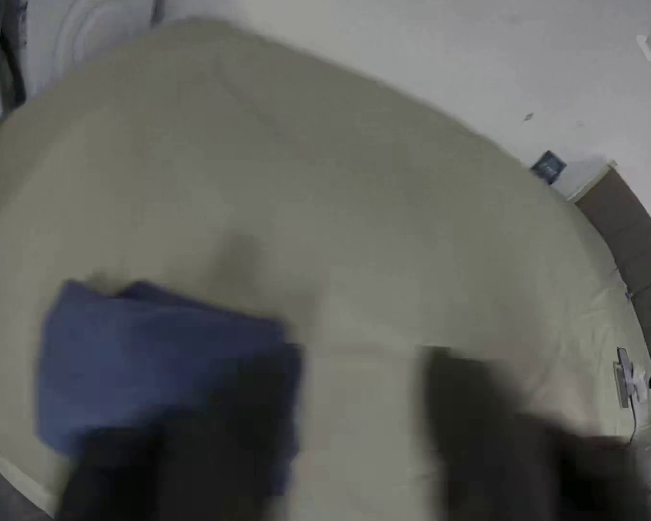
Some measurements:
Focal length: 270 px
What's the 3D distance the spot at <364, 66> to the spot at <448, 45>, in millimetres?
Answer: approx 324 mm
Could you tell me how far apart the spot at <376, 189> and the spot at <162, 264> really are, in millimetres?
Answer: Just about 324 mm.
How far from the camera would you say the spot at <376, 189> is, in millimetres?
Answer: Depth: 421 mm.
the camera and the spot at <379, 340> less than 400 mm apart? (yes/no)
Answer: yes
